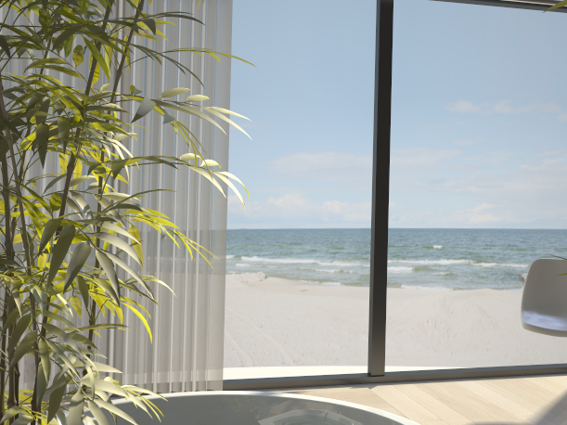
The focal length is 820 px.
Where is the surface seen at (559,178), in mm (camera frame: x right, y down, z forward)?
(4991, -610, 14629)

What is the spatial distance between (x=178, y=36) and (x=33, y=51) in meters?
0.65

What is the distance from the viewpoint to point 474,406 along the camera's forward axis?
3.91 m

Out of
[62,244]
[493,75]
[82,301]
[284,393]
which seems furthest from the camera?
[493,75]

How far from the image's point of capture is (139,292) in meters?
1.29

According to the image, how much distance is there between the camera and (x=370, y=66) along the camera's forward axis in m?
14.7

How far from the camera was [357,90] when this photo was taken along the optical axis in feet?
48.2

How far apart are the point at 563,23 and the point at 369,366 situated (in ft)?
39.1

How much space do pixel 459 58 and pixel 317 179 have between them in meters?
3.39

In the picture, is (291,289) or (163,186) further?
(291,289)

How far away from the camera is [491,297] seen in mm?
14825

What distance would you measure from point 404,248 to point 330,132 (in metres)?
2.48

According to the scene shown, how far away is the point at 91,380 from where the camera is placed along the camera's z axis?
132cm

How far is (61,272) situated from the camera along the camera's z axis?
133 centimetres

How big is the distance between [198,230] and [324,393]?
3.20ft

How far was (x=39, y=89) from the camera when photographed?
1.47 meters

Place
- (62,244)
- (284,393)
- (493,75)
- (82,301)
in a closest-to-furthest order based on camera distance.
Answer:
(62,244) → (284,393) → (82,301) → (493,75)

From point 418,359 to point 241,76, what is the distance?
600cm

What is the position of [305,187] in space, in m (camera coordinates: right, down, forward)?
(0.40, -0.44, 14.69)

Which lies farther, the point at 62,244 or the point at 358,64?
the point at 358,64

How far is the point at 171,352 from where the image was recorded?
13.0ft

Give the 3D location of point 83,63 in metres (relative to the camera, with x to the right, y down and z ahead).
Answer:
(-0.91, -0.68, 3.77)

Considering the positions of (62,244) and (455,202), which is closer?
(62,244)
